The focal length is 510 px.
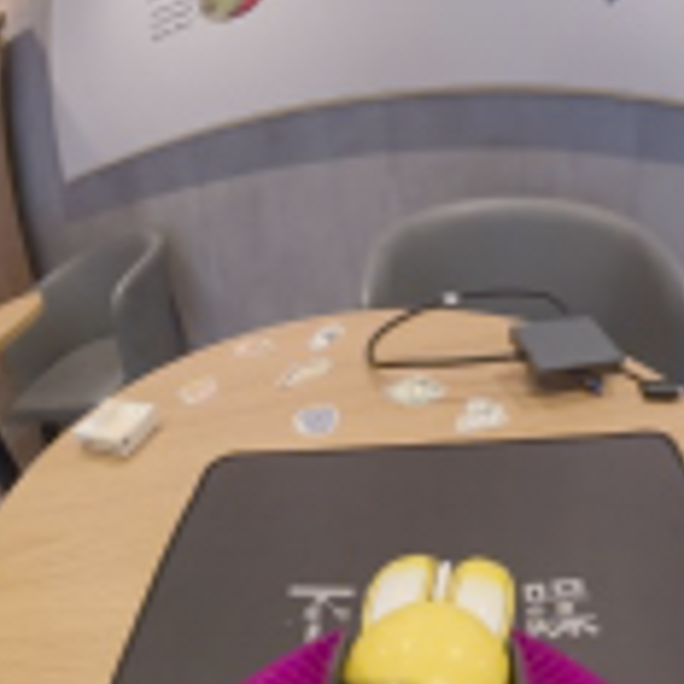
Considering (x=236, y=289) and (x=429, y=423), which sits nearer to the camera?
(x=429, y=423)

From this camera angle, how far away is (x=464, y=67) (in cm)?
111.1

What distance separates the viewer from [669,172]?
1.061m

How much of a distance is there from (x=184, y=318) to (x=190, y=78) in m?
0.855

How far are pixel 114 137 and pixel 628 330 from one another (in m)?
1.634

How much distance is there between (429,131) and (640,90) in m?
0.545

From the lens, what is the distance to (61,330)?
173.6cm

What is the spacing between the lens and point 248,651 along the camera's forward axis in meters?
0.195

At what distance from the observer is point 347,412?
365 mm

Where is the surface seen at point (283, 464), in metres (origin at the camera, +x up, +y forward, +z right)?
(-0.076, 0.319, -0.038)

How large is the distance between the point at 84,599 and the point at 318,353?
0.943 feet

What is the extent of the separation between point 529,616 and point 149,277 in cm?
145.4

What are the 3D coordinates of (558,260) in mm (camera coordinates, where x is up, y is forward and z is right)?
(195, 1041, 458)

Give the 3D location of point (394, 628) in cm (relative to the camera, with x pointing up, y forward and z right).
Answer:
(-8.2, 13.1, 1.3)

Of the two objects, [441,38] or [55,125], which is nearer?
[441,38]

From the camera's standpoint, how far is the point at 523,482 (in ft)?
0.868

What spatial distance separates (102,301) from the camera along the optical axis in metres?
1.786

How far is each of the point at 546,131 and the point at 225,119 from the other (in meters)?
0.877

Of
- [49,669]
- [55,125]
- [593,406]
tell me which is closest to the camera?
[49,669]

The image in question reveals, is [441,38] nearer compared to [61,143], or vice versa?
[441,38]

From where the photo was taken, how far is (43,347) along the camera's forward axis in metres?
1.696

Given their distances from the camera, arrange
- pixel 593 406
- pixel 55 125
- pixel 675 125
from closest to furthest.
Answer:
pixel 593 406
pixel 675 125
pixel 55 125

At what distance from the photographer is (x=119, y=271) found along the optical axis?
5.748ft
